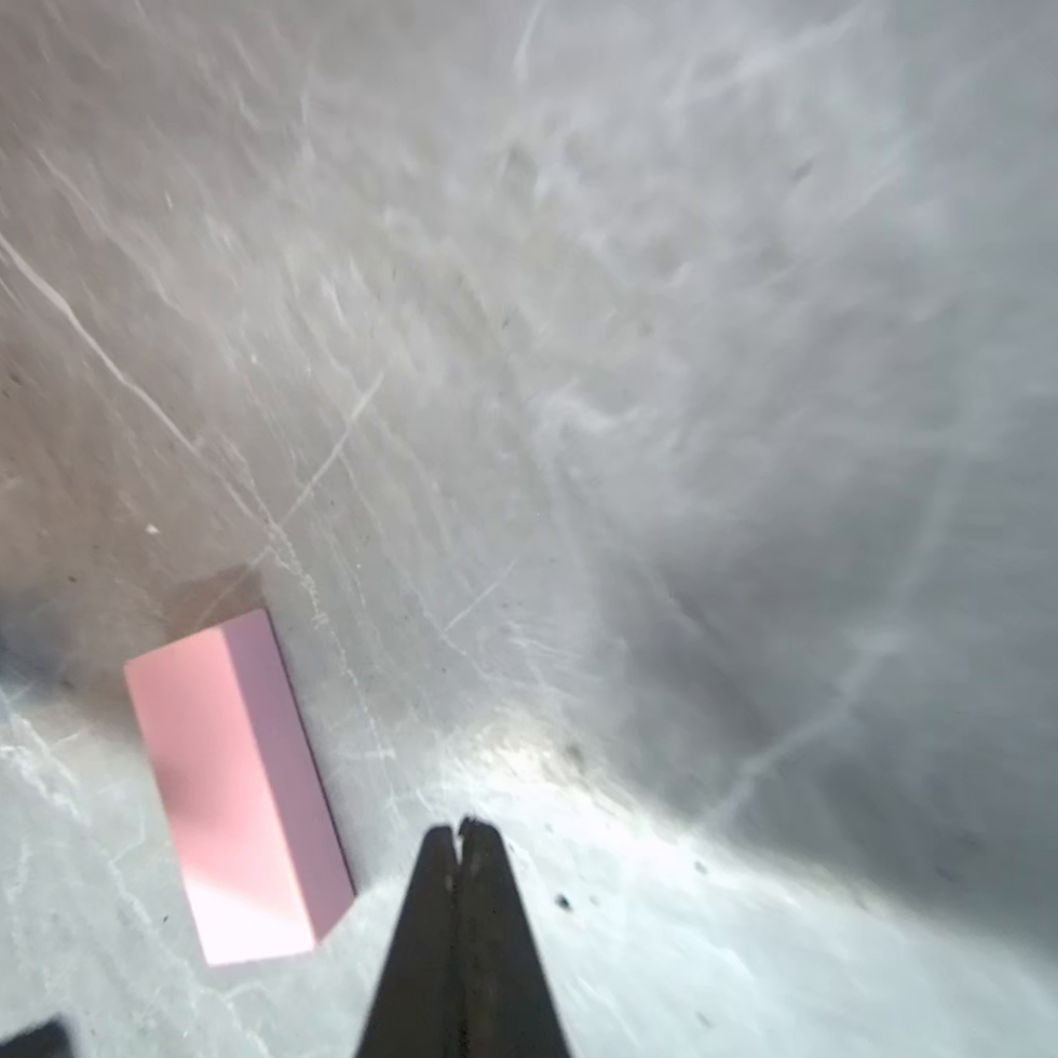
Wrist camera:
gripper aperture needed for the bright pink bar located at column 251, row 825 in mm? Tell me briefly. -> Close to 32mm.
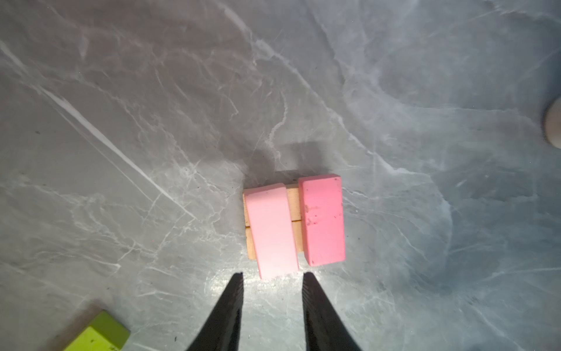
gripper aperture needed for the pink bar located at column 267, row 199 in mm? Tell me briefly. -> Close to 29mm.
